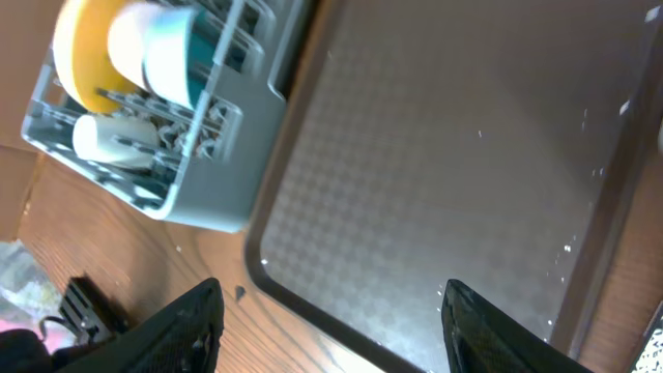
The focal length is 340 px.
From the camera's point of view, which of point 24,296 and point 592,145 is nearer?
point 592,145

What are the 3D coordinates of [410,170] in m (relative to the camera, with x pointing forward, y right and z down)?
(0.302, 0.074, -0.013)

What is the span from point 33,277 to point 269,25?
2.970 ft

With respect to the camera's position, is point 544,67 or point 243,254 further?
point 243,254

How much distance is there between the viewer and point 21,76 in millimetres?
704

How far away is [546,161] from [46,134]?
0.752m

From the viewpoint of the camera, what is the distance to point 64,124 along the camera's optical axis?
61.8cm

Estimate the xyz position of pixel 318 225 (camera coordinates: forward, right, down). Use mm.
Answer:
(342, -10, 41)

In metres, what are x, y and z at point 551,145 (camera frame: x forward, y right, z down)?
(0.248, 0.166, -0.029)

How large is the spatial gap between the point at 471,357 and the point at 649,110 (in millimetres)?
243

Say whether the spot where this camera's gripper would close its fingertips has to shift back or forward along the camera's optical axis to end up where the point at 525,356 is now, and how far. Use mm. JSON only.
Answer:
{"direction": "back", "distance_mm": 34}

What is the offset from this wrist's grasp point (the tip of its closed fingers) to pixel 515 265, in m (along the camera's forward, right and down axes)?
(0.151, 0.137, 0.024)

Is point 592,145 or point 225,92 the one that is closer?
point 592,145

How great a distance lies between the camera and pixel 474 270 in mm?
259

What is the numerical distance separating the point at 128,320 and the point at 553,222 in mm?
540

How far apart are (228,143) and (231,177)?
3.8 cm

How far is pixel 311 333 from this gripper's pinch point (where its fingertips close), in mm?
256

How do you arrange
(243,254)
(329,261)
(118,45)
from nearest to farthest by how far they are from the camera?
(329,261), (243,254), (118,45)

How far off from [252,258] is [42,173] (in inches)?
27.29

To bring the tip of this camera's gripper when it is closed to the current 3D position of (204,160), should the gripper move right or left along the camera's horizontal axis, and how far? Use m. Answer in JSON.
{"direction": "left", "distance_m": 0.123}

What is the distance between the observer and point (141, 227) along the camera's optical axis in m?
0.510

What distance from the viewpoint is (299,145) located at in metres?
0.374

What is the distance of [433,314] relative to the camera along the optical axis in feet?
0.881

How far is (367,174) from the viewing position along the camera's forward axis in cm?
32.4

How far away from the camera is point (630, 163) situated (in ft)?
0.727

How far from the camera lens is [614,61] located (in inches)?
9.33

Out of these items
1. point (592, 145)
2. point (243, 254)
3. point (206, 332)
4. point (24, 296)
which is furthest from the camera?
point (24, 296)
